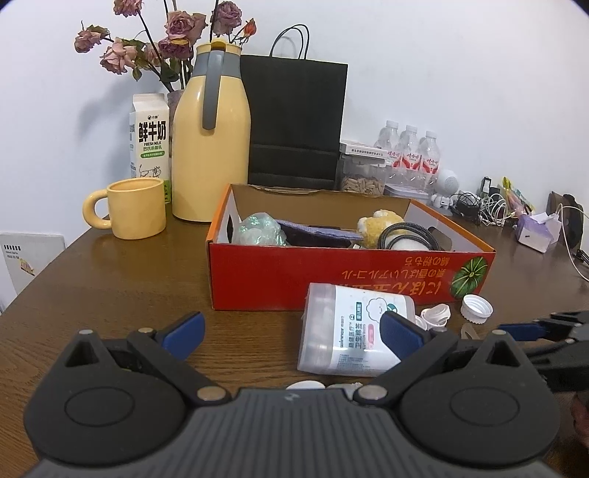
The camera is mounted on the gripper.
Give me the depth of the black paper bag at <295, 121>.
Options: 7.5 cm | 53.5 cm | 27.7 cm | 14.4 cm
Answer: 53.5 cm
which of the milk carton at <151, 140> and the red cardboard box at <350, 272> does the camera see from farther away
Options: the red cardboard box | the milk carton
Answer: the milk carton
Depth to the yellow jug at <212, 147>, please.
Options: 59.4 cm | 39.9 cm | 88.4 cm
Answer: 39.9 cm
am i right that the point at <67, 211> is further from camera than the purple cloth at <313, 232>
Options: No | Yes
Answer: Yes
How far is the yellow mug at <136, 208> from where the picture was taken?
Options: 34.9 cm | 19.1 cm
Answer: 34.9 cm
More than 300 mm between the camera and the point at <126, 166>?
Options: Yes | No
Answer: Yes
